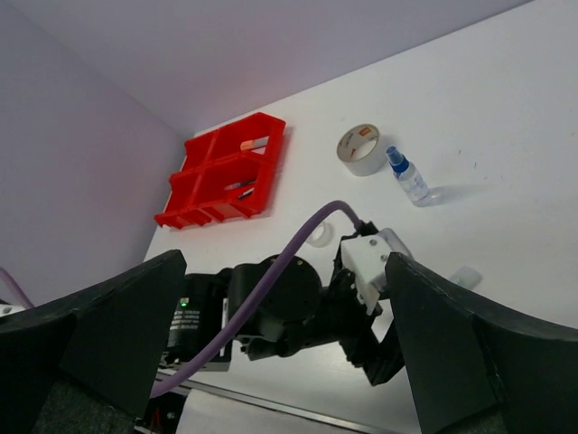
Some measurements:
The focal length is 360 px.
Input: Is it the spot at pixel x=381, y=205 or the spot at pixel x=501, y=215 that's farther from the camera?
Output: The spot at pixel x=381, y=205, I'd say.
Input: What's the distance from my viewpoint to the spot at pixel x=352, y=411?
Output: Around 18 inches.
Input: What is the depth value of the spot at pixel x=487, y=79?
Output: 23 inches, roughly.
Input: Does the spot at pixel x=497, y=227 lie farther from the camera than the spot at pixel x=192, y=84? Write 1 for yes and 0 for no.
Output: 0
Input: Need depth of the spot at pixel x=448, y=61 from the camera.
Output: Estimated at 26 inches.
